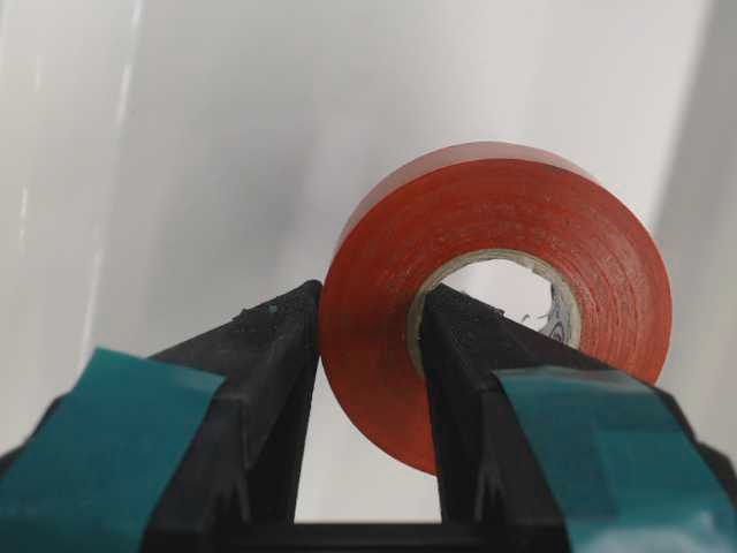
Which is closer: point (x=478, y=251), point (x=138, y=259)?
Point (x=478, y=251) is nearer the lens.
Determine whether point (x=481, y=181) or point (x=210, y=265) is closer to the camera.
It looks like point (x=481, y=181) is nearer.
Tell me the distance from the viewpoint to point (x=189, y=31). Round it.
Approximately 21 centimetres.
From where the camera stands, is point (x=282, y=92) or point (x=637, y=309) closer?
I'd say point (x=637, y=309).
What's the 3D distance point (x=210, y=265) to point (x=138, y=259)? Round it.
Roughly 2 centimetres.
